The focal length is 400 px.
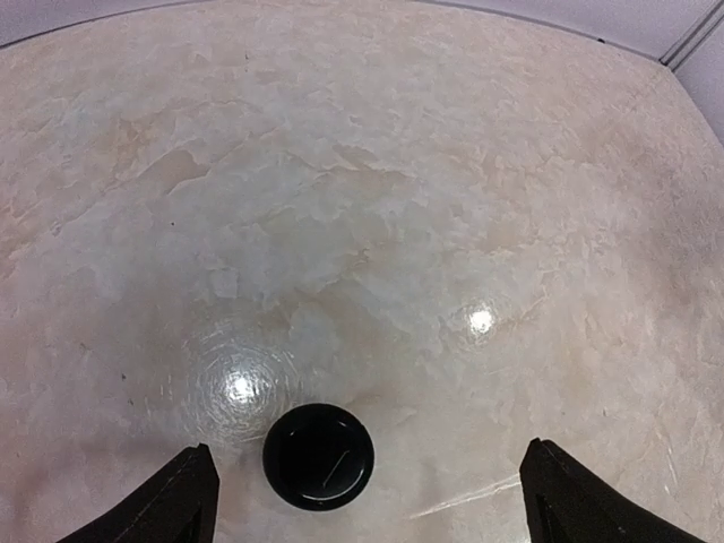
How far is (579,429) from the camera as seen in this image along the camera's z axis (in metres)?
0.209

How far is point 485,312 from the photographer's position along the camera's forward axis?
224 mm

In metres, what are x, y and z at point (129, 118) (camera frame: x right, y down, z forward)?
(-0.153, -0.101, 0.219)

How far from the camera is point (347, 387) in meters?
0.190

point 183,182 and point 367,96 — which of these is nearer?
point 183,182

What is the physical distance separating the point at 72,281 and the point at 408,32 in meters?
0.328

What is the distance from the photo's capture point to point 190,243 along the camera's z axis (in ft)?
0.651

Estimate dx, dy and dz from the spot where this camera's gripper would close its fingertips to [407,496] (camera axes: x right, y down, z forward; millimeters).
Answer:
(21, 59, 81)

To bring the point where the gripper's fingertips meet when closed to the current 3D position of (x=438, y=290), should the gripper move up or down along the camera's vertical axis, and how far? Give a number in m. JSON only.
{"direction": "up", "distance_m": 0.041}

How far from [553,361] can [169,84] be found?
1.028 ft

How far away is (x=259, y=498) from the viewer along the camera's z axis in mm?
160

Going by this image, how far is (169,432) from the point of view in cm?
16.2

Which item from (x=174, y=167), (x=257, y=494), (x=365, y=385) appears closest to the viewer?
(x=257, y=494)

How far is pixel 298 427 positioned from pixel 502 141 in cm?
24.7

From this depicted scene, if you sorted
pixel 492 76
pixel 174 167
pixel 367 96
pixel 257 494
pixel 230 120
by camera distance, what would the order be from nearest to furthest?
pixel 257 494
pixel 174 167
pixel 230 120
pixel 367 96
pixel 492 76

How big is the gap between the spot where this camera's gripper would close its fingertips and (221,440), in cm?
10.2

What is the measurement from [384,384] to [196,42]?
28.0 cm

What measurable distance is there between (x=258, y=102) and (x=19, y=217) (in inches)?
6.80

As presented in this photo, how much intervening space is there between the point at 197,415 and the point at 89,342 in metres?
0.068

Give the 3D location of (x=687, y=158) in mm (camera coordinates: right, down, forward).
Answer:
(417, -146, 382)

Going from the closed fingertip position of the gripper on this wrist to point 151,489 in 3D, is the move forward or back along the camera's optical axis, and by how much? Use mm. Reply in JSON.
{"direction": "back", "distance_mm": 25}

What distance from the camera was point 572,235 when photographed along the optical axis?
26.5cm

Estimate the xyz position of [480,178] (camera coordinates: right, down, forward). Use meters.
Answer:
(0.080, -0.065, 0.262)

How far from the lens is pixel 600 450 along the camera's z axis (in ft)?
0.676

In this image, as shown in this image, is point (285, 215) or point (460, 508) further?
point (285, 215)

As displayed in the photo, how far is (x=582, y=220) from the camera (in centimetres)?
27.4
